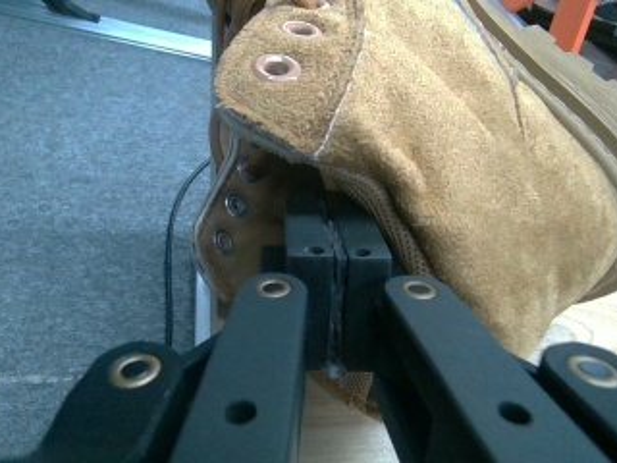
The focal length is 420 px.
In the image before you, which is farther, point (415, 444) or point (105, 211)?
point (105, 211)

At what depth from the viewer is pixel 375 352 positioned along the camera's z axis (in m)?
0.087

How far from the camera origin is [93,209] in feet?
2.700

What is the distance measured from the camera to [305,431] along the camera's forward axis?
0.435 ft

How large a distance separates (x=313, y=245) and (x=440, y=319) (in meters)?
0.029

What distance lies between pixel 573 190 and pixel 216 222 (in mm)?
95

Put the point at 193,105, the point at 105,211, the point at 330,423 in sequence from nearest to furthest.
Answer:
the point at 330,423 < the point at 105,211 < the point at 193,105

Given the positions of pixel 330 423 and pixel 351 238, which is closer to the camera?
pixel 351 238

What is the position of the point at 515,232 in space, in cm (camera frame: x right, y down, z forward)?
(4.8, 0.0, 9.9)

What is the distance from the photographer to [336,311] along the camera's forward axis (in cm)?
8.8

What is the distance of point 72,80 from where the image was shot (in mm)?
984

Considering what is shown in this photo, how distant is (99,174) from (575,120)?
910mm

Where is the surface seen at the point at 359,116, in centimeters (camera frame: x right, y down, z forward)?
(1.1, -2.4, 8.7)

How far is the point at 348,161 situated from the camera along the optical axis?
0.089m

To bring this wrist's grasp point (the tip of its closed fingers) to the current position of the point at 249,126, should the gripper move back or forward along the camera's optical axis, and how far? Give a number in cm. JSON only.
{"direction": "back", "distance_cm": 2.3}

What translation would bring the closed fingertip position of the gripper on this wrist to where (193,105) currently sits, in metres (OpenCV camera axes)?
(-0.304, -0.328, 0.983)

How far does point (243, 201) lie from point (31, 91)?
41.79 inches

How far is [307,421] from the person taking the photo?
13.4 cm

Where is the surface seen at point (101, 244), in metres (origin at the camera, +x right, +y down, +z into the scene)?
(-0.399, 0.024, 0.789)

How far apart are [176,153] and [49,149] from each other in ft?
0.865

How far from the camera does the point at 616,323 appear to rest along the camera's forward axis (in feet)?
0.721

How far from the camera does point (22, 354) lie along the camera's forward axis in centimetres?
64.2

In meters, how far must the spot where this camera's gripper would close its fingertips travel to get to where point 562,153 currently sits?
0.078

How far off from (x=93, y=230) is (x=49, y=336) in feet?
0.712

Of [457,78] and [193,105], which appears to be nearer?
[457,78]

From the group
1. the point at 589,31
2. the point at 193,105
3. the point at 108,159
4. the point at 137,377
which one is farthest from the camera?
the point at 193,105

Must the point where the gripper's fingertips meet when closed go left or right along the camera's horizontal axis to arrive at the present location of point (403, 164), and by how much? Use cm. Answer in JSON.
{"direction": "right", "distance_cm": 1.9}
